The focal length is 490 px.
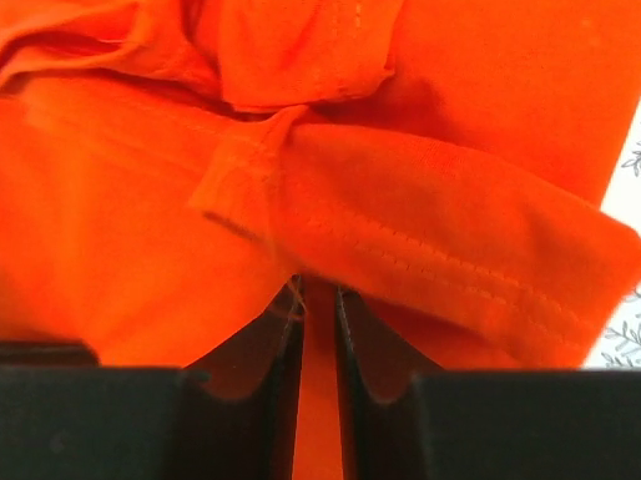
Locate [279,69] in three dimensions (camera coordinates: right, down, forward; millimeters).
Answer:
(-11, -48, 136)

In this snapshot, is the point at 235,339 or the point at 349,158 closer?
the point at 235,339

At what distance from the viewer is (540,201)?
0.120 meters

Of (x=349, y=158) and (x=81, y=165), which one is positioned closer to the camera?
(x=349, y=158)

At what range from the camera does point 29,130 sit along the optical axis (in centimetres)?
17.7

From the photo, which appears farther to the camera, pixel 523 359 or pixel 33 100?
pixel 33 100

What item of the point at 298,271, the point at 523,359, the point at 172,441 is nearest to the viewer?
the point at 172,441

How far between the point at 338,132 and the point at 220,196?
0.126 ft

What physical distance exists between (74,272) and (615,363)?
0.187 meters

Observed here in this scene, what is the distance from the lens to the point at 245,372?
0.078 m

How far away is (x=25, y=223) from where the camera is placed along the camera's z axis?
185 millimetres

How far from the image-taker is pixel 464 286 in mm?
130

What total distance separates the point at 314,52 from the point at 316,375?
101 millimetres

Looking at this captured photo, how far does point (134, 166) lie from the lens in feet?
0.544

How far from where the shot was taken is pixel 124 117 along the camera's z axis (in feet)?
0.515

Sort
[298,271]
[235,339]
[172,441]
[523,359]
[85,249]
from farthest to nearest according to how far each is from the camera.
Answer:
1. [85,249]
2. [298,271]
3. [523,359]
4. [235,339]
5. [172,441]

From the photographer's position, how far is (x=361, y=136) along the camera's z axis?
12.8 cm

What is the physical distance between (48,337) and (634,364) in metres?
0.207

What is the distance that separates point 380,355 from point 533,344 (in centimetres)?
5.9

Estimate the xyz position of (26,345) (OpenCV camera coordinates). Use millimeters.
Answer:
(-108, 39, 180)

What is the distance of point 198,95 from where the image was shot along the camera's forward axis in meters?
0.154

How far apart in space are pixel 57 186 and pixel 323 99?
10.8cm

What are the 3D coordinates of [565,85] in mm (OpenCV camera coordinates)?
(68, -43, 134)
